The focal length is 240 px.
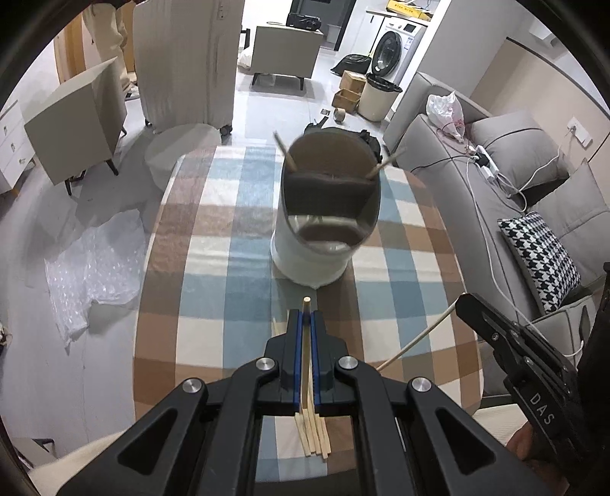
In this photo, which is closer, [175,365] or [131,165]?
[175,365]

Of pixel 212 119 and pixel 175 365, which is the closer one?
pixel 175 365

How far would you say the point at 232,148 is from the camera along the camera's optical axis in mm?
436

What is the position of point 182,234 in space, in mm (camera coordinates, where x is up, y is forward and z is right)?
(41, 329, -190)

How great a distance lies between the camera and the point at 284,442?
0.759ft

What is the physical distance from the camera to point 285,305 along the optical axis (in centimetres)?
31.7

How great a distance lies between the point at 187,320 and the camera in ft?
0.91

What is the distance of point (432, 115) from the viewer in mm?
746

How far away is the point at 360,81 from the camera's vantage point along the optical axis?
1311mm

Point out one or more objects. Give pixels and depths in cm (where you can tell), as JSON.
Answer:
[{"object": "grey sofa", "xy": [517, 180]}, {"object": "white utensil holder", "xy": [317, 243], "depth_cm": 25.4}, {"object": "table", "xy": [214, 313], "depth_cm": 29.0}]

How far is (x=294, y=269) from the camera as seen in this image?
0.992 ft

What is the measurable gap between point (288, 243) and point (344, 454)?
0.29 meters

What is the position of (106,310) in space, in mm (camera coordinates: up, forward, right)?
(-153, 520, -611)

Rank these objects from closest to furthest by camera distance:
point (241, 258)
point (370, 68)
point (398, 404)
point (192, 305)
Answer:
point (398, 404) → point (192, 305) → point (241, 258) → point (370, 68)

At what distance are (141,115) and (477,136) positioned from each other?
5.999 ft

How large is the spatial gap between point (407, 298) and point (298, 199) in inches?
9.76

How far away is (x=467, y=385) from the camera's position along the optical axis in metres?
0.31

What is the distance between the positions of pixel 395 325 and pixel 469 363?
0.627 ft
